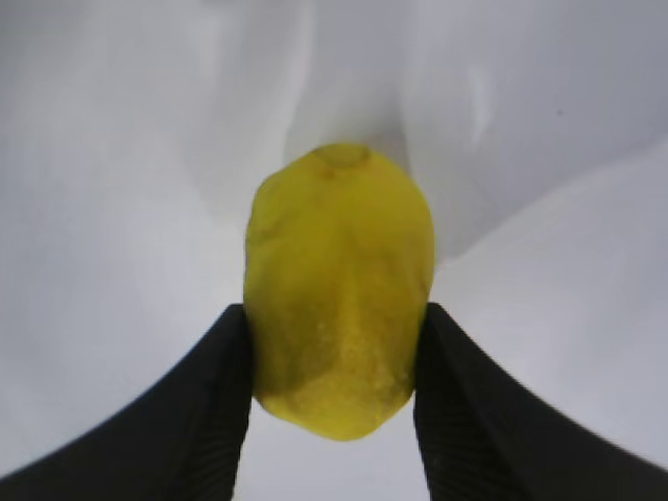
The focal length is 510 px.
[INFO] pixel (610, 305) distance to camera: 14 centimeters
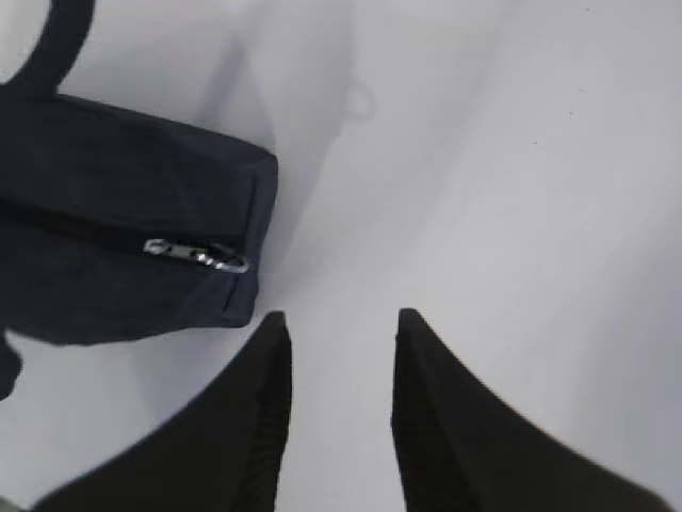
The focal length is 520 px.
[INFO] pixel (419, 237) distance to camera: 37 centimeters
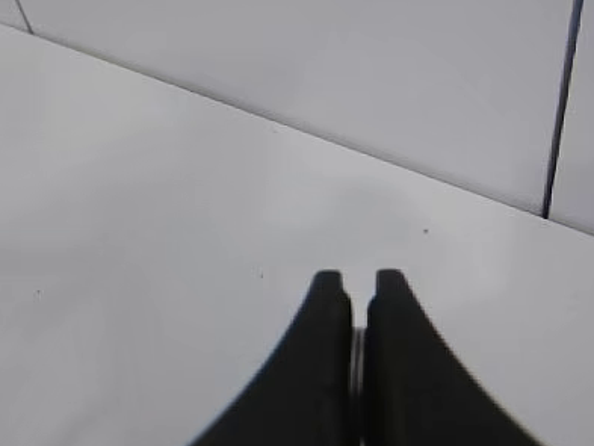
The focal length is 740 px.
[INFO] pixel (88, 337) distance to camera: 38 centimeters
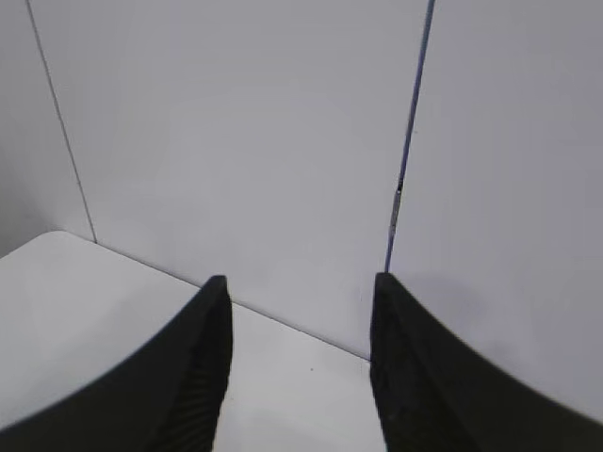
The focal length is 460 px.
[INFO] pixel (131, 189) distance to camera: 55 centimeters
